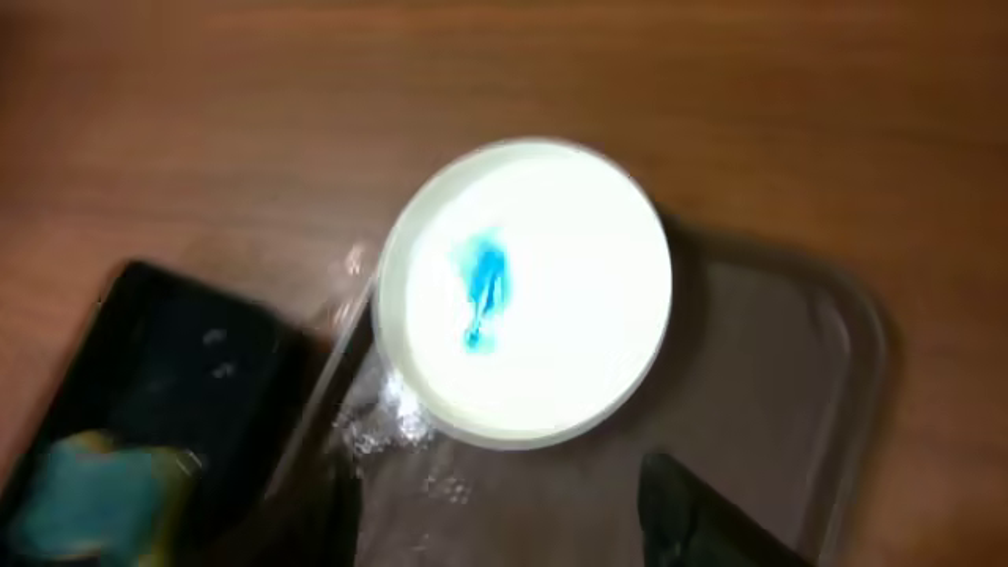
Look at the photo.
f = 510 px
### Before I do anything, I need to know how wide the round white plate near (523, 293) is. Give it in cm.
19.0 centimeters

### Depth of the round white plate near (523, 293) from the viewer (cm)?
33.4 centimeters

